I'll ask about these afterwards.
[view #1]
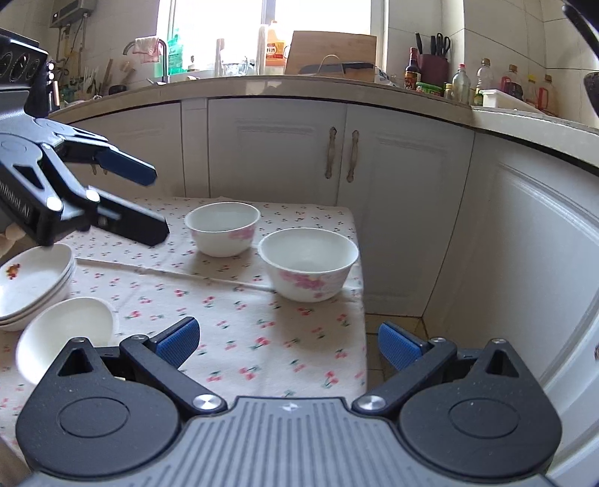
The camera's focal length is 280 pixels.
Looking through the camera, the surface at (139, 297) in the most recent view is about 0.31 metres away.
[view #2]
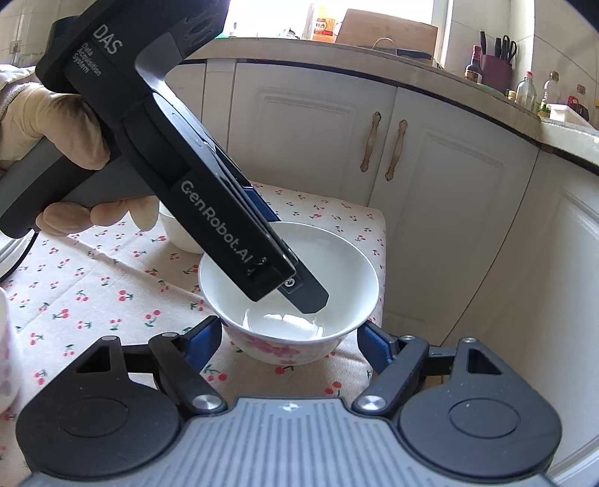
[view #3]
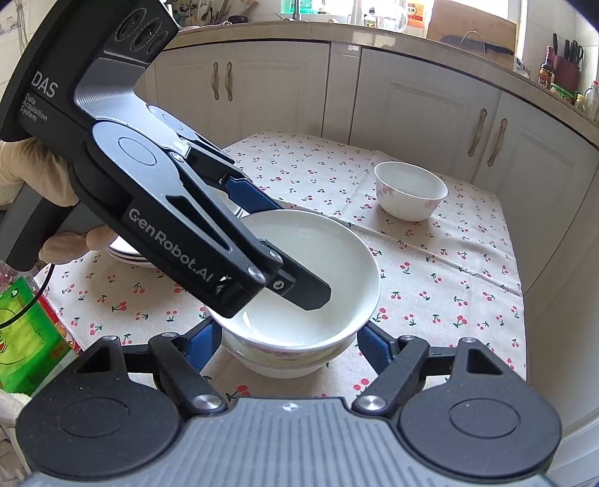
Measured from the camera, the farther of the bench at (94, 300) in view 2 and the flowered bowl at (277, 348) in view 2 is the bench.
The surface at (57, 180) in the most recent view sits 0.08 metres from the camera.
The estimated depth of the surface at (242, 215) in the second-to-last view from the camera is 0.09 metres.
